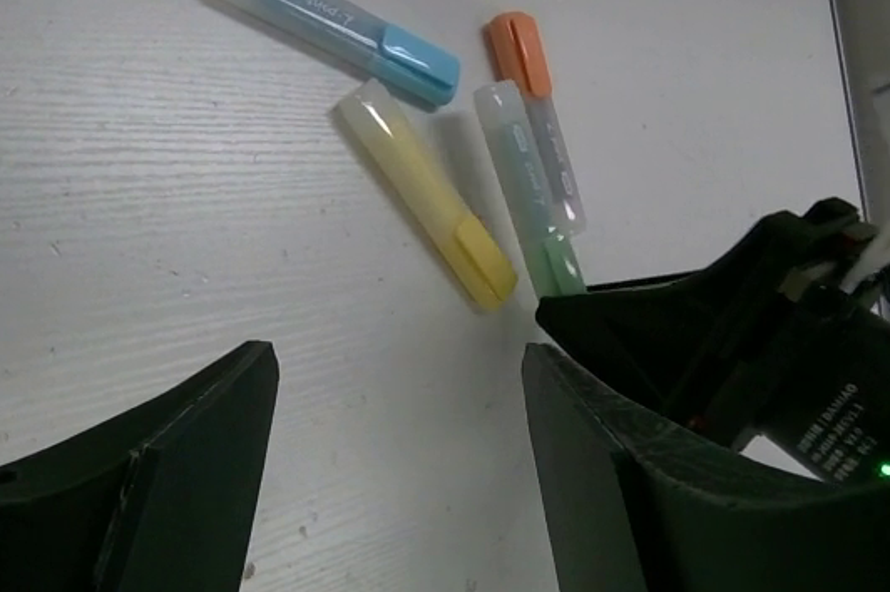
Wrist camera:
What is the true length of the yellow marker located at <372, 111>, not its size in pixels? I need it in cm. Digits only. 11.4
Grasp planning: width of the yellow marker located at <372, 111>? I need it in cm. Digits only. 2.1
